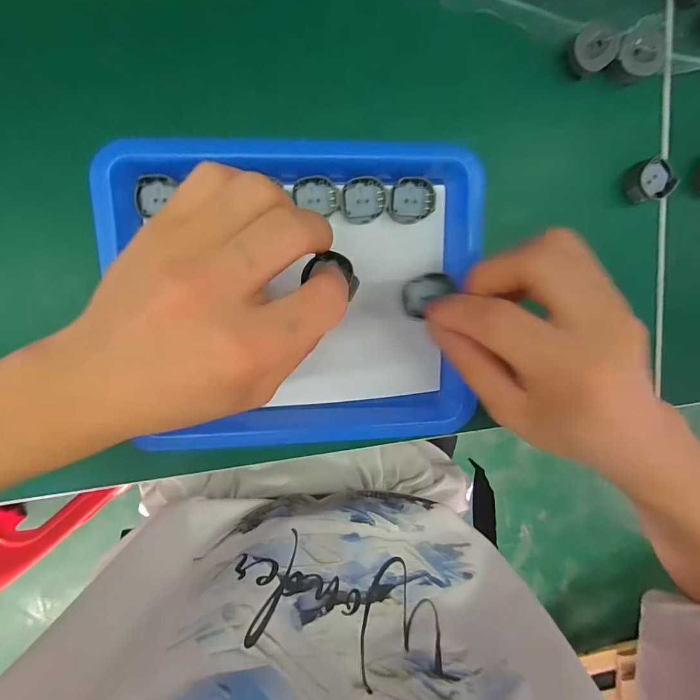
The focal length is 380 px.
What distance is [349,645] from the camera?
0.684ft

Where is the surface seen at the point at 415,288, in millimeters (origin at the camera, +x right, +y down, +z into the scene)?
(34, -33, 203)

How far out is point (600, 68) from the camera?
236mm

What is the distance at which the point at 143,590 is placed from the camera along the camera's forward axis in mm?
223

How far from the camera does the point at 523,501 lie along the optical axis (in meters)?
1.158

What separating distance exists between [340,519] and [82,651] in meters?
0.151

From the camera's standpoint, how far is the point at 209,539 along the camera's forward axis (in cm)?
26.7

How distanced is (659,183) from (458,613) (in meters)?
0.305

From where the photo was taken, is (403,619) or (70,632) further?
(403,619)

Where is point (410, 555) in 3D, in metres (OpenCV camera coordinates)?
(0.041, 0.141, 0.267)

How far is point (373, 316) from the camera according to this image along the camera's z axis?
10.39 inches

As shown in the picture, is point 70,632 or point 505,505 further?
point 505,505

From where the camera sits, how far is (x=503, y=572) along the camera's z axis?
0.913 ft

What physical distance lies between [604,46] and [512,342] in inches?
8.19

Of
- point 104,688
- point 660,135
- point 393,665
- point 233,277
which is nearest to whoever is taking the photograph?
point 233,277

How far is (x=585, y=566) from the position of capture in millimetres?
1159

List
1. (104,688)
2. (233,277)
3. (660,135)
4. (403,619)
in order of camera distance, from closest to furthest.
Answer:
1. (233,277)
2. (104,688)
3. (403,619)
4. (660,135)

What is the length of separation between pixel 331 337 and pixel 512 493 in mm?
1107

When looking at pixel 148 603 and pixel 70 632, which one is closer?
pixel 70 632

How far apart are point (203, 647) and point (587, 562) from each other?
132.9 cm

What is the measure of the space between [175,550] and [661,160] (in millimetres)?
408

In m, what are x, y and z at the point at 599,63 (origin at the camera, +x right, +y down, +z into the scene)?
(0.151, -0.174, 0.234)

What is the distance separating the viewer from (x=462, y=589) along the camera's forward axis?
0.261 metres
